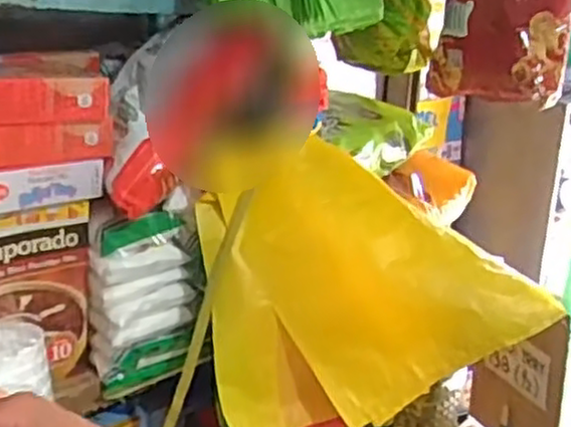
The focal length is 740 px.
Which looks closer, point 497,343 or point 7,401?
point 7,401

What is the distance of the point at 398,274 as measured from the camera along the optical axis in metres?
0.718

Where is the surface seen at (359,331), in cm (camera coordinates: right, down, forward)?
(7.4, 11.6, 73.6)

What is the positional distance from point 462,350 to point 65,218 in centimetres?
40.1

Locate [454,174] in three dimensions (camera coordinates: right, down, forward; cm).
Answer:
(24.5, -5.6, 105.4)

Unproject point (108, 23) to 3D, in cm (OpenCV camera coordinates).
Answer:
(-21.2, -22.9, 91.2)

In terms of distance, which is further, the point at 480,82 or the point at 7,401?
the point at 480,82

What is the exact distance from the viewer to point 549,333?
0.718 meters

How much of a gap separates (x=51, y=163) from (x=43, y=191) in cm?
2.7

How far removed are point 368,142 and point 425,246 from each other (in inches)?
9.97

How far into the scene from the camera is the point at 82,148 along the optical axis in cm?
70.4

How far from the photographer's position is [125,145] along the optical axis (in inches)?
28.81

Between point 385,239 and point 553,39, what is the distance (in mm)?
265

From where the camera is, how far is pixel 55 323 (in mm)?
752

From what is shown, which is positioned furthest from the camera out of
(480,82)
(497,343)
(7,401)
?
(480,82)

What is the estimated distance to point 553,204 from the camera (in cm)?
156.0

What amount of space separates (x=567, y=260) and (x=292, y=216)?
1422mm

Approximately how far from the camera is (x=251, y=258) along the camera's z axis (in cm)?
74.8

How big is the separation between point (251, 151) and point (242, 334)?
0.182 meters

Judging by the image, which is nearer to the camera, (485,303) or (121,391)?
(485,303)

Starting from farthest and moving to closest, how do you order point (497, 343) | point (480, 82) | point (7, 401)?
point (480, 82)
point (497, 343)
point (7, 401)

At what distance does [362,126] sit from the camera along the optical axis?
0.962m

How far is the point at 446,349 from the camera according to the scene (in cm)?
71.2
